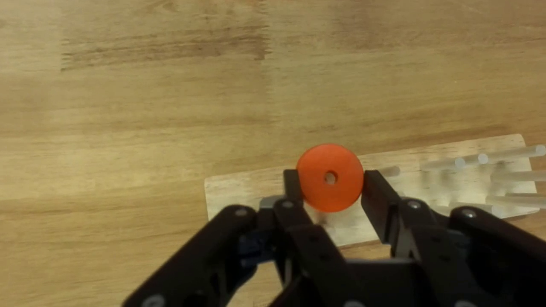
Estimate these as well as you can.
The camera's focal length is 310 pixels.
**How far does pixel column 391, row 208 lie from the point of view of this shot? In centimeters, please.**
13 centimeters.

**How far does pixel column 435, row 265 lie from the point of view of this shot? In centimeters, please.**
8 centimeters.

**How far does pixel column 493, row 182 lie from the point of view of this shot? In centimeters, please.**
20 centimeters.

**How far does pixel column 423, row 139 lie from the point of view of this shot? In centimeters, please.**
22 centimeters.

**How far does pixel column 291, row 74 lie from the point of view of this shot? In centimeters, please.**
21 centimeters.

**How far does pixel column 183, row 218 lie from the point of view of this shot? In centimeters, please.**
19 centimeters.

